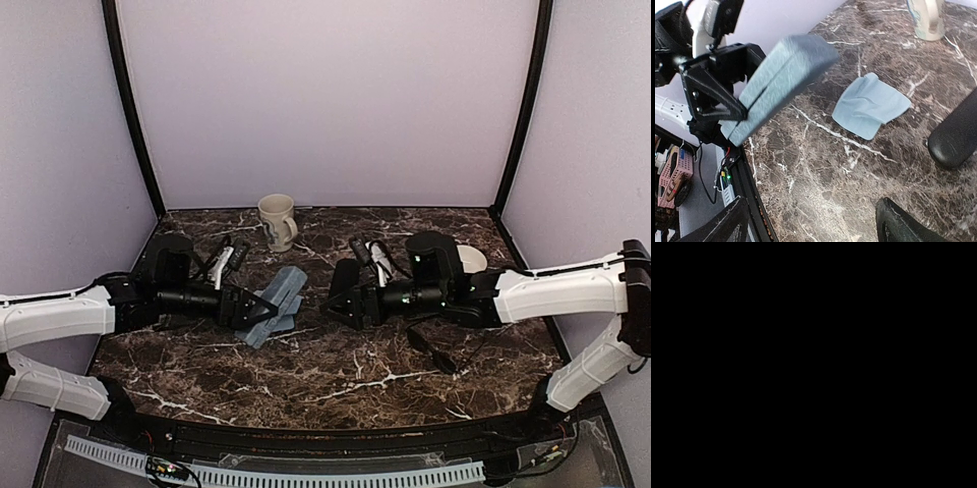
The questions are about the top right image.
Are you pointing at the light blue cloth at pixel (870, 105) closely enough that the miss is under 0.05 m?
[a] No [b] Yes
a
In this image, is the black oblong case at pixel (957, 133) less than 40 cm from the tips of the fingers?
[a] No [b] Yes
b
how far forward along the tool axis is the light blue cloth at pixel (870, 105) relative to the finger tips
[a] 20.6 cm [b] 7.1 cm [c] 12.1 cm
a
